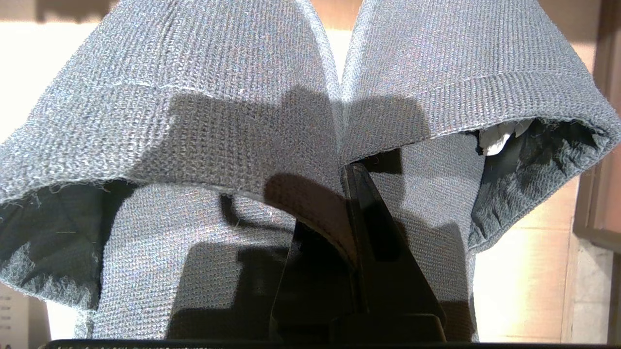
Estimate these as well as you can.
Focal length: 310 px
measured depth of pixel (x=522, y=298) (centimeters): 49.8
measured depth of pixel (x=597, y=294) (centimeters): 49.3
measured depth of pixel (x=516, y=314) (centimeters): 50.0
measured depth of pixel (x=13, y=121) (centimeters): 53.5
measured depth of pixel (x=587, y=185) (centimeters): 47.0
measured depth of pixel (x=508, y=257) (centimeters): 49.6
